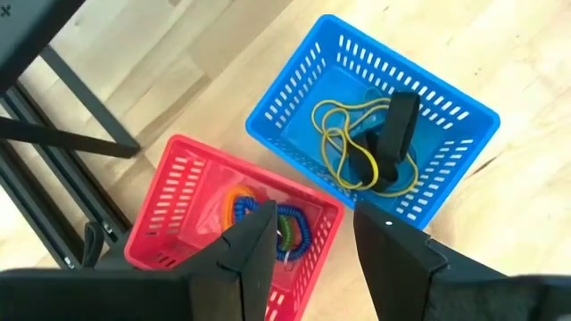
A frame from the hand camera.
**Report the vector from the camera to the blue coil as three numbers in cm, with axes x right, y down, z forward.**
-4.0, 3.8, 27.0

